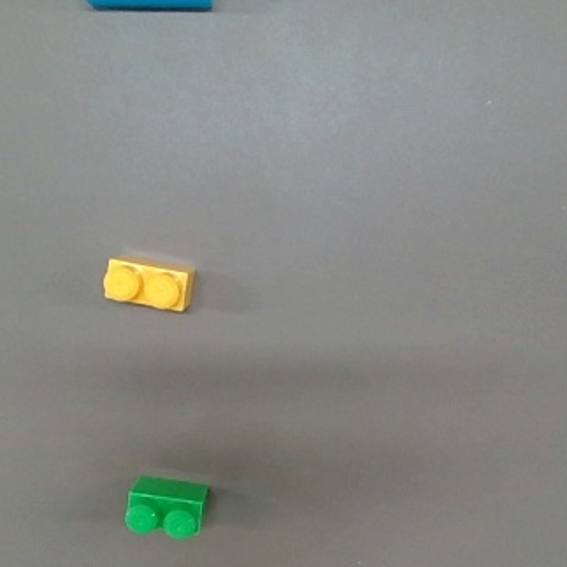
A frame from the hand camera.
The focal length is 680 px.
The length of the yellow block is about 69 mm.
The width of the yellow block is 33 mm.
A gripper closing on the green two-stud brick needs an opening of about 61 mm.
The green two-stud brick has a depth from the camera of 574 mm.
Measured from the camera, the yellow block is 529 mm away.
